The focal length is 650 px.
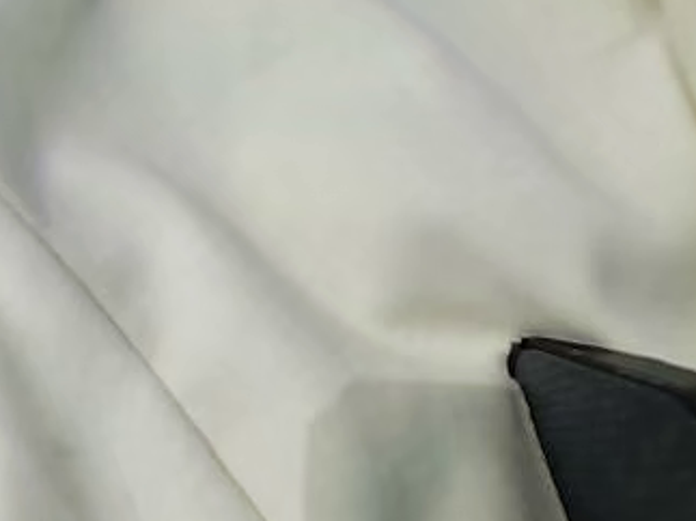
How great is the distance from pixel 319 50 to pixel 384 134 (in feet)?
0.07

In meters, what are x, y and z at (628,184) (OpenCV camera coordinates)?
(0.043, -0.011, 0.113)

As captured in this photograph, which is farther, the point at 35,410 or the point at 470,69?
the point at 470,69

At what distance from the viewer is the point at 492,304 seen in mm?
97

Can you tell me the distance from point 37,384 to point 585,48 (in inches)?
4.17

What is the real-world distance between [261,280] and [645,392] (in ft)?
0.16

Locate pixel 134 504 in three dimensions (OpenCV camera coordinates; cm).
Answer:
(-2.7, 3.1, 7.6)

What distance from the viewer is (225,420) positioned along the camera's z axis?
8.3 centimetres

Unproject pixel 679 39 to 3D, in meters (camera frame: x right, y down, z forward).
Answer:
(0.055, -0.036, 0.126)

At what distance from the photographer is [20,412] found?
80 mm

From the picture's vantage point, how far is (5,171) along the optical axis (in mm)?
95

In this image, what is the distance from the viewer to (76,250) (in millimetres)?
93

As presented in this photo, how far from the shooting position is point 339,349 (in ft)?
0.30

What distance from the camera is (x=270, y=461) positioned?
81 millimetres

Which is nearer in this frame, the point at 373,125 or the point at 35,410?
the point at 35,410

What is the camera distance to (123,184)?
99mm

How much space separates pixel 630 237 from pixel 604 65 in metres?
0.04

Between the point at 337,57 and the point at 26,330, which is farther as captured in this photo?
the point at 337,57

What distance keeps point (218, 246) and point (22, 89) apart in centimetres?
5.1

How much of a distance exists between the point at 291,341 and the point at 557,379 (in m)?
0.03

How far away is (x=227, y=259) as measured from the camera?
0.09 meters
